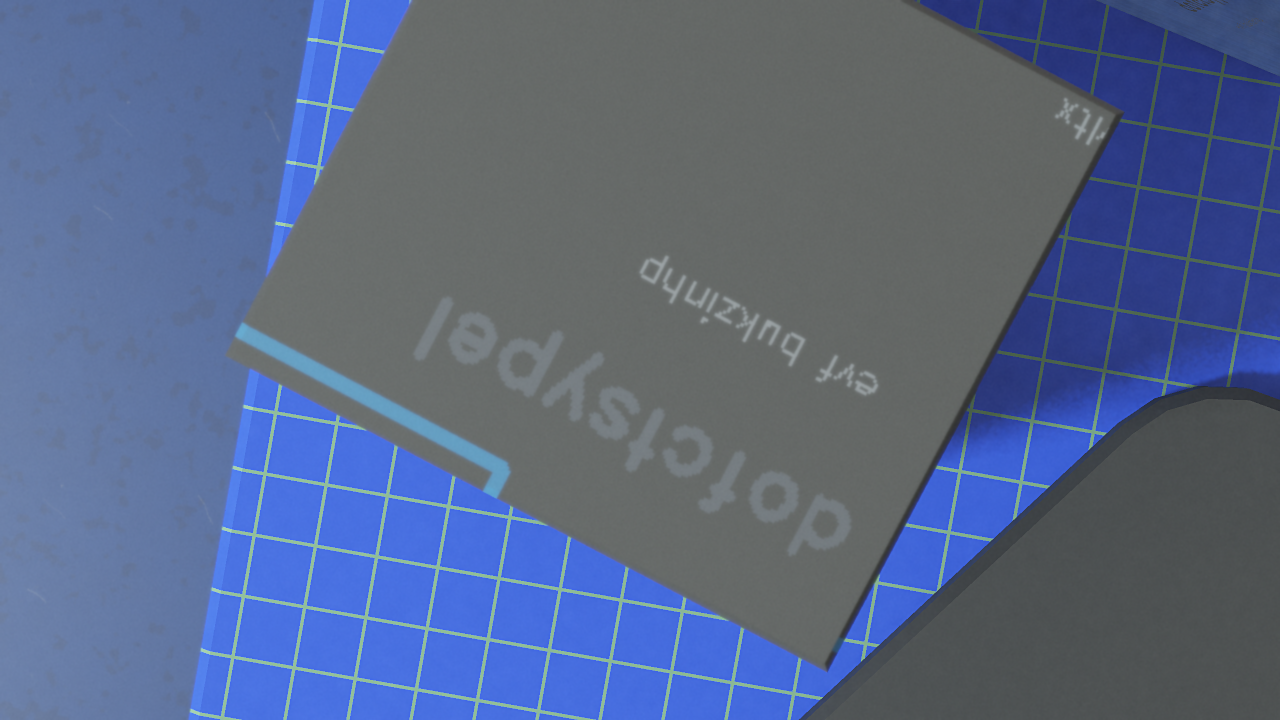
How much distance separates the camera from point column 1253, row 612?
Relative to the camera, point column 1253, row 612 sits at a depth of 51.8 cm.
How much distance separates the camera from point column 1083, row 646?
Relative to the camera, point column 1083, row 646 sits at a depth of 51.8 cm.
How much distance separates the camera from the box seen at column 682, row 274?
Relative to the camera, the box seen at column 682, row 274 sits at a depth of 30.6 cm.
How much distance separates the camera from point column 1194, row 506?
Relative to the camera, point column 1194, row 506 sits at a depth of 51.7 cm.
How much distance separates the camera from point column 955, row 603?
Relative to the camera, point column 955, row 603 sits at a depth of 51.8 cm.
